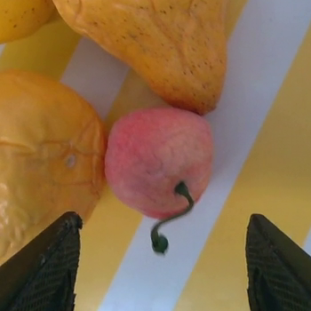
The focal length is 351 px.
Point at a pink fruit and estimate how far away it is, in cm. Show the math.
Position in the image: (159, 160)
Opposite edges: (149, 217), (168, 106)
Span in the image = sqrt((168 - 149)^2 + (217 - 106)^2) = 113 px
Actual span ≈ 4.0 cm
Distance from the camera = focal length * actual span / span in the image = 351 * 4.0 / 113 = 12.4 cm
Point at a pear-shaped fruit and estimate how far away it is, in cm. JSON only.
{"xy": [146, 0], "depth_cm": 10.7}
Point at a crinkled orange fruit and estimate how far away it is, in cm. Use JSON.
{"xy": [4, 160], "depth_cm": 10.0}
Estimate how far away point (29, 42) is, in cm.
17.0
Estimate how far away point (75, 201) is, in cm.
12.1
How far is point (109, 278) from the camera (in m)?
0.152
